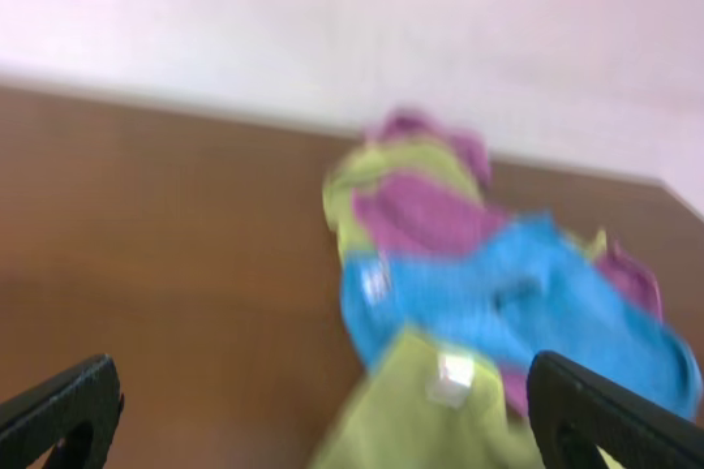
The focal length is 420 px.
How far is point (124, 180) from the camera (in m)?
0.447
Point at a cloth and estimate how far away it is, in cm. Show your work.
Location: (519, 300)
Endpoints: (343, 273), (660, 323)
Span in pixels = √((660 − 343)² + (323 − 273)²) = 321 px
Actual span ≈ 26.5 cm
Depth = focal length × actual span / span in pixels = 420 × 26.5 / 321 = 34.7 cm
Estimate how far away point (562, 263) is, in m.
0.385
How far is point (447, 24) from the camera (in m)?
0.522
